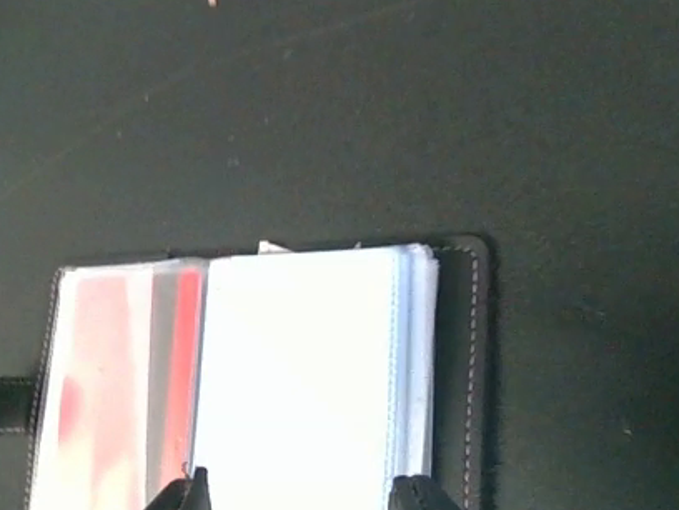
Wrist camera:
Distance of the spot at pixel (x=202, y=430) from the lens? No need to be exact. Somewhere near 18 cm.
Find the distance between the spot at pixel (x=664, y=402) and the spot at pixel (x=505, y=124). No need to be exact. That's roughly 8 cm.
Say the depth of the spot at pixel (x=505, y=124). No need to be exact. It's 17 cm away.
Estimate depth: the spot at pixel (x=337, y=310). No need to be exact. Around 17 cm.
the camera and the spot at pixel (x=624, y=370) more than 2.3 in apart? Yes
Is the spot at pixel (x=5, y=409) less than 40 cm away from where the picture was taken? Yes
